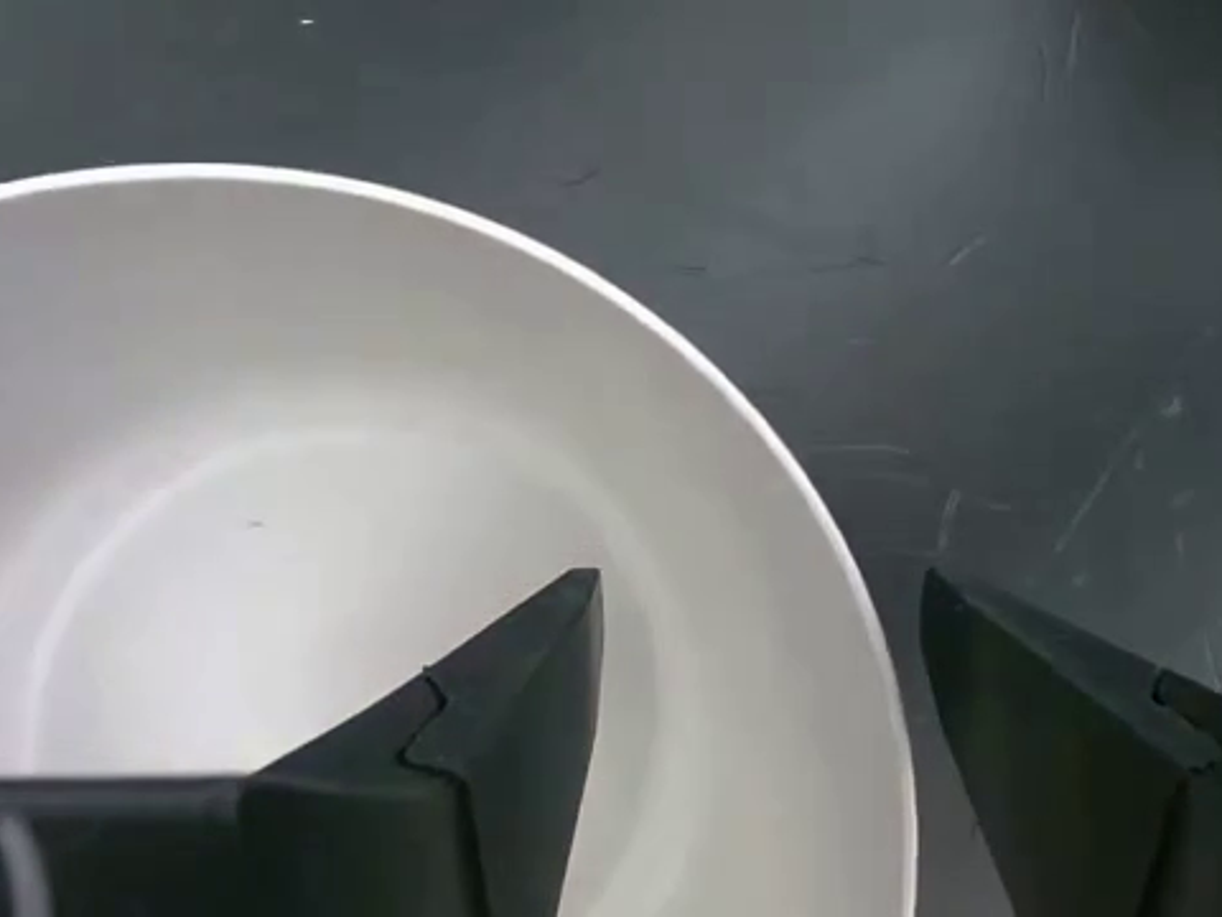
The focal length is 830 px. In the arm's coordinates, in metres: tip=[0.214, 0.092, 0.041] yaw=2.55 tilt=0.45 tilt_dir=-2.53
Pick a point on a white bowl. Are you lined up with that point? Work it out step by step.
White bowl: at (253, 510)
Spot straight below the gripper: (738, 598)
Offset right in the image ≈ -0.080 m
Offset up in the image ≈ 0.014 m
Image right, in the arm's axes = (cos(yaw), sin(yaw)) = (cos(2.55), sin(2.55)) = (-0.830, 0.558)
Image up, in the arm's axes = (-sin(yaw), cos(yaw)) = (-0.558, -0.830)
Move = offset right * image right + offset up * image up = -0.080 * (-0.830, 0.558) + 0.014 * (-0.558, -0.830) = (0.059, -0.056) m
New position = tip + move = (0.214, 0.092) + (0.059, -0.056) = (0.273, 0.036) m
Length of the move = sqrt(0.059^2 + (-0.056)^2) = 0.081 m
Lined up (within 0.02 m)? 0.081 >= 0.02, so no
